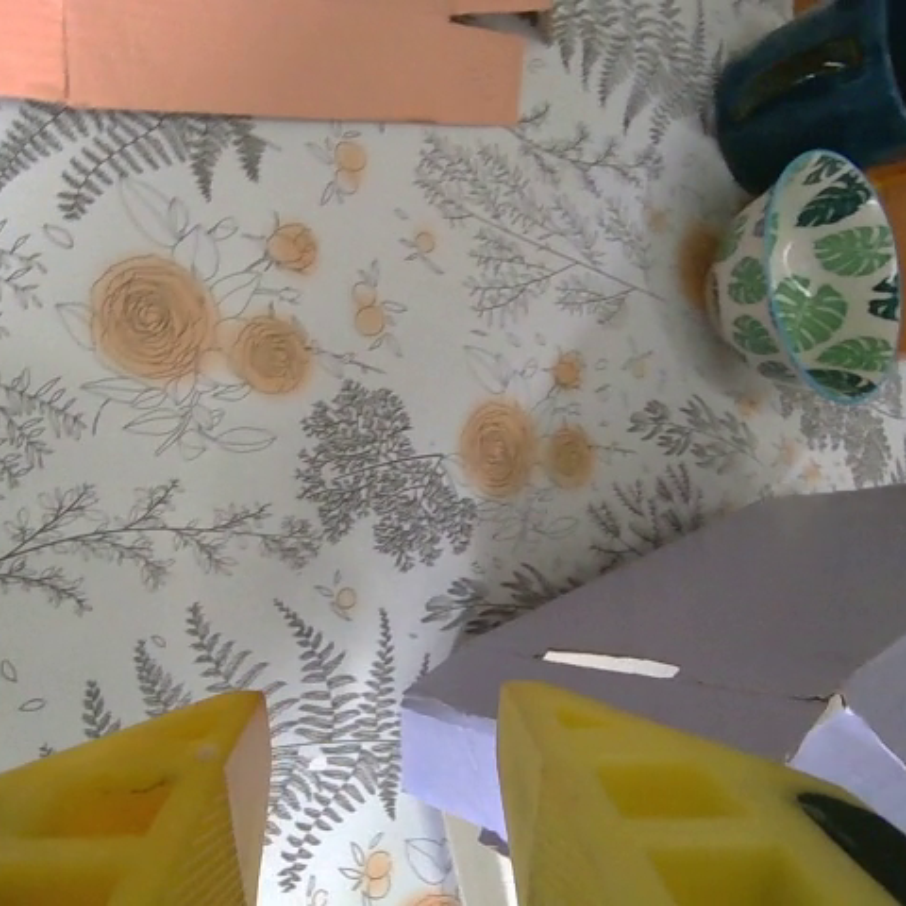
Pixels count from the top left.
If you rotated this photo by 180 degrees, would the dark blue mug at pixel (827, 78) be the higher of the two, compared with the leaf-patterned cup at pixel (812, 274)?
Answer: no
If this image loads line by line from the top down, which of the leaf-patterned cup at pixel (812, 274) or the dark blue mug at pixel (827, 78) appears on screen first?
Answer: the dark blue mug
